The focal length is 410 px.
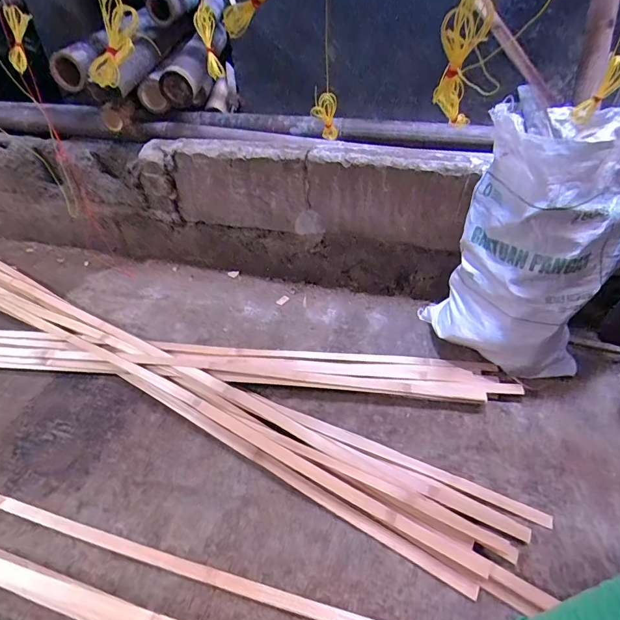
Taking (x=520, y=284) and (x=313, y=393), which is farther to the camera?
(x=313, y=393)

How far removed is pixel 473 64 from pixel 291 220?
56.6cm

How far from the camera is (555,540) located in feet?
2.06

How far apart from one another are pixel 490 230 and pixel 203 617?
2.445 feet

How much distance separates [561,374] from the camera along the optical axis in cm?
85.3

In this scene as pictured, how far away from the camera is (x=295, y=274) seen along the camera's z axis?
1075 millimetres

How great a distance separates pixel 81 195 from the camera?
1.13 m

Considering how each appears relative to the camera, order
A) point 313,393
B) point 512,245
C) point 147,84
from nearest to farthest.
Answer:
point 512,245
point 313,393
point 147,84

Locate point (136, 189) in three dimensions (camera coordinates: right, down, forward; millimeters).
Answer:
(-455, -315, 1062)

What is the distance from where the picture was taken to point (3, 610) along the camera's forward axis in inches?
22.75

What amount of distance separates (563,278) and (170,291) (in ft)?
2.90

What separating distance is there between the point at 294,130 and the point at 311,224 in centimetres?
27.5

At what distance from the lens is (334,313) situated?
101.2cm

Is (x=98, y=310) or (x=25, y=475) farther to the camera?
(x=98, y=310)

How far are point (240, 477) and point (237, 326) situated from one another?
1.243ft

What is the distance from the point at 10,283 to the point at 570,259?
1.30 metres

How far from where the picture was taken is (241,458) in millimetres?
728

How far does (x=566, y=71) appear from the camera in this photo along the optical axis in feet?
3.38

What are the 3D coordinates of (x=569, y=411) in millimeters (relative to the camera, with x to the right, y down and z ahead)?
(490, 191, 791)

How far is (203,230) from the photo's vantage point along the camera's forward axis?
1064 millimetres

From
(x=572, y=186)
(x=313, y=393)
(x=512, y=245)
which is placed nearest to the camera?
(x=572, y=186)

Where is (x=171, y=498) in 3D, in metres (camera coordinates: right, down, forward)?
(-0.230, 0.313, 0.686)

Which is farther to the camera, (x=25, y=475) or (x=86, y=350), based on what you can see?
(x=86, y=350)
